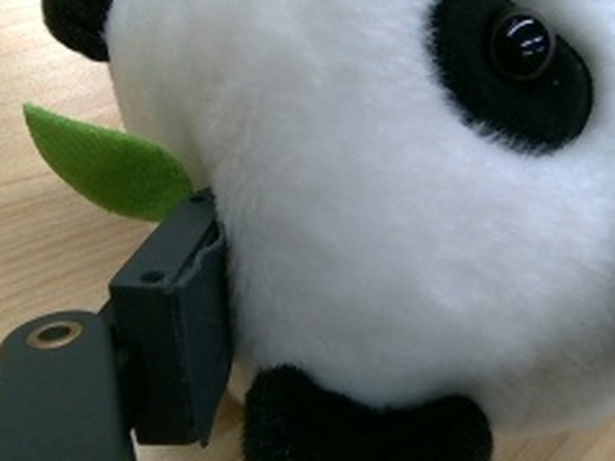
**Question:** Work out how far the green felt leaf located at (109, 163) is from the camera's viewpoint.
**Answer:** about 10.1 cm

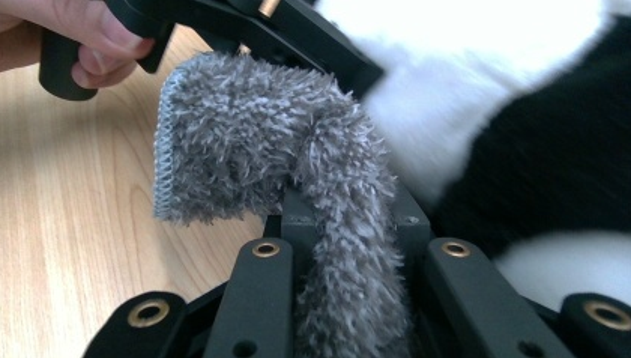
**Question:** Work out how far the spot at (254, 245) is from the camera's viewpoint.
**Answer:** about 7.4 cm

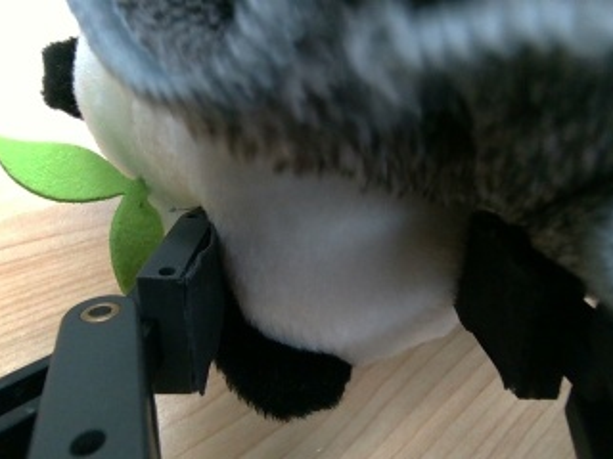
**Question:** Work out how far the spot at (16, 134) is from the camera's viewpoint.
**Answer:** about 18.0 cm

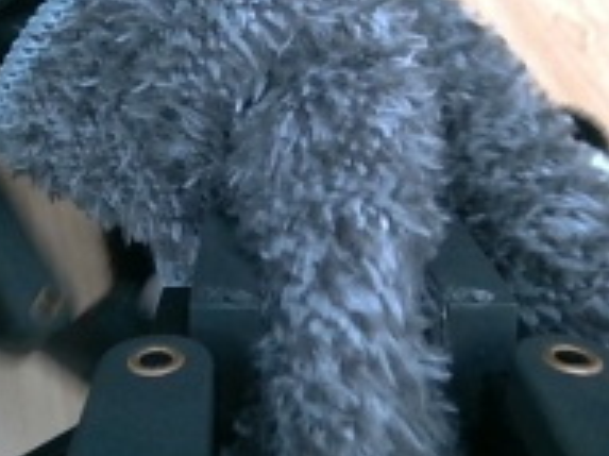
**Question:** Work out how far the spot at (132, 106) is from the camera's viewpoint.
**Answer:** about 9.6 cm

